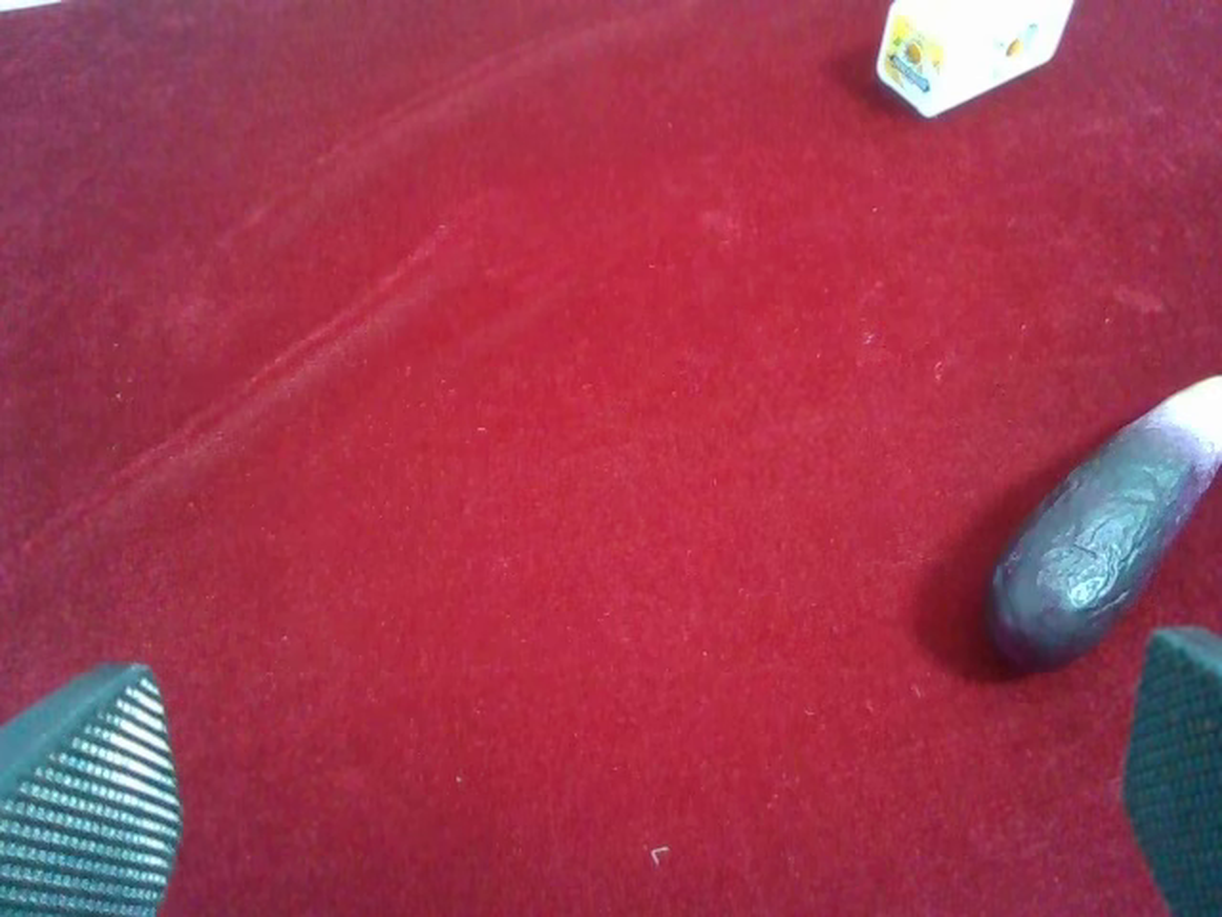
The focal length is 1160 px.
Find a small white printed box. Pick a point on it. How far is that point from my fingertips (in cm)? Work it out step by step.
Where the fingertips would meet: pixel (652, 732), depth ≈ 12.0 cm
Small white printed box: pixel (965, 37), depth ≈ 51.0 cm
Forward = object depth - fingertip depth = 51.0 - 12.0 = 39.0 cm
Right of the fingertips ≈ 14.7 cm
Down from the fingertips ≈ -21.2 cm
Distance = √(forward² + right² + down²) = √(39.0² + 14.7² + (-21.2)²) = 46.8 cm
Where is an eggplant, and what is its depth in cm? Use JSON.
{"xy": [1110, 545], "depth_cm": 36.8}
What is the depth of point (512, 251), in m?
0.49
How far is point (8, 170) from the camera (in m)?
0.51
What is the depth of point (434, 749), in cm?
36.9
